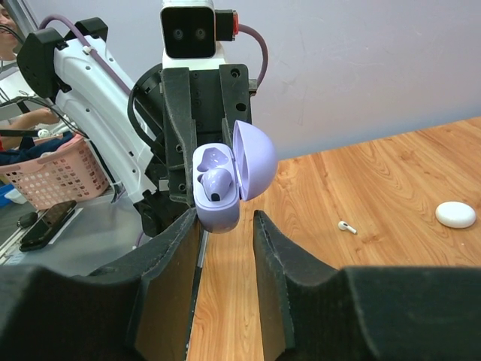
> Please say if the lilac charging case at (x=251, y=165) is on the left or right of the tool. Use a full sentence.
Aligning the TCP with the lilac charging case requires a shift to the right.
> Robot, is the small purple earbud at (x=216, y=180) under 1 centimeter from your finger tips? Write 1 for yes and 0 for no.
0
> What distance is the white earbud at (x=343, y=226) from the robot's fingertips, in cm? Use a full sentence.
The Euclidean distance from the gripper fingertips to the white earbud at (x=343, y=226) is 39.0 centimeters.
> How far would my fingertips travel in a straight line to get to the lid at (x=254, y=150), in cm? Use a full sentence.
The distance from the fingertips to the lid at (x=254, y=150) is 3.8 centimeters.
> how far ahead of the gripper tips is the lilac charging case along its axis
I need it in cm. Use a full sentence.
Depth-wise, along the approach, the lilac charging case lies in front of the fingers by 0.7 centimeters.
